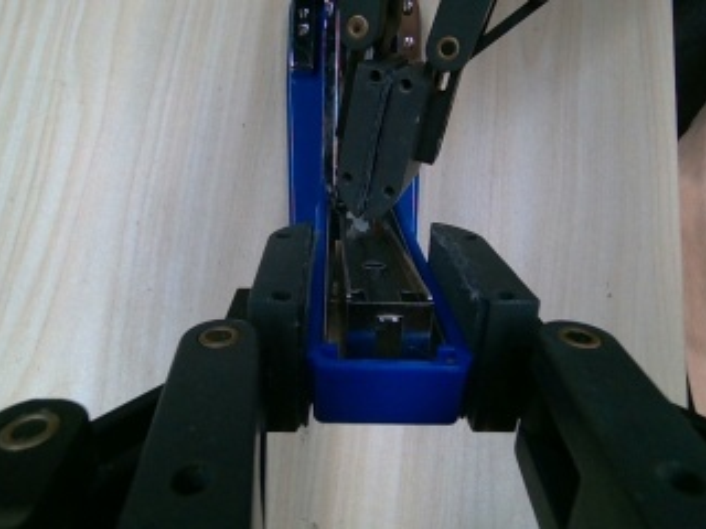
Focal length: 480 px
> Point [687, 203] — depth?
0.204 metres
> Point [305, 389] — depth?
0.080 metres
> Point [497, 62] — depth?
0.214 metres
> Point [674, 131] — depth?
0.210 metres
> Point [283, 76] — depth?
0.210 metres
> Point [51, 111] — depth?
0.203 metres
